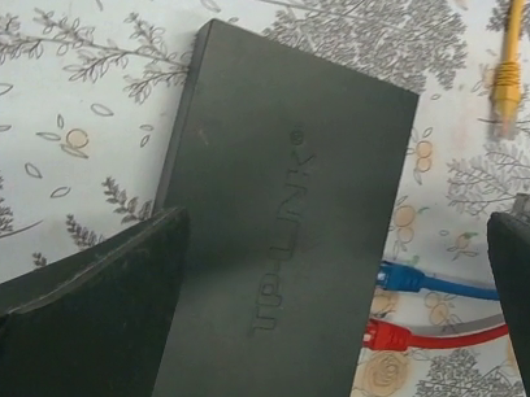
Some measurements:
Which half of the photo, left or right, would you crop off to keep the yellow plug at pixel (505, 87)?
left

If air were blown at the yellow plug from the outside inward toward the photo's middle, which way would the yellow plug be pushed, right or left?
left

